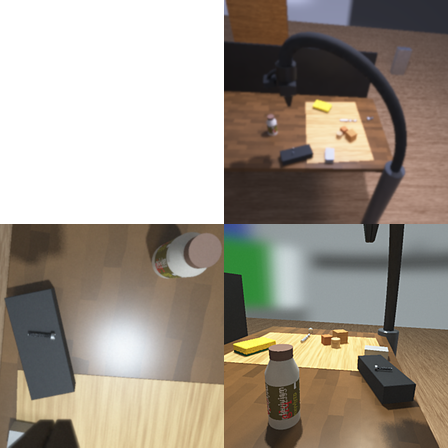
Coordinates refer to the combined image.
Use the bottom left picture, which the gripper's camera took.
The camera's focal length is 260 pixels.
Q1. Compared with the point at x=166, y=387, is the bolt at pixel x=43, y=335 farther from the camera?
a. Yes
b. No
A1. b.

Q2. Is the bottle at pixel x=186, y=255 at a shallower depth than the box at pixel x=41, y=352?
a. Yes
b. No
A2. a.

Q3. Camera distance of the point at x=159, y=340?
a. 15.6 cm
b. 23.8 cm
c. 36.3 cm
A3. c.

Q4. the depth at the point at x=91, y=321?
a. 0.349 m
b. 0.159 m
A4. a.

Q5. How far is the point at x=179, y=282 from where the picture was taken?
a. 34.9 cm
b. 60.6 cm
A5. a.

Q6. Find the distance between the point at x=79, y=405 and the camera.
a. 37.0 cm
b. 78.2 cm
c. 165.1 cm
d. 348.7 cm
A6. a.

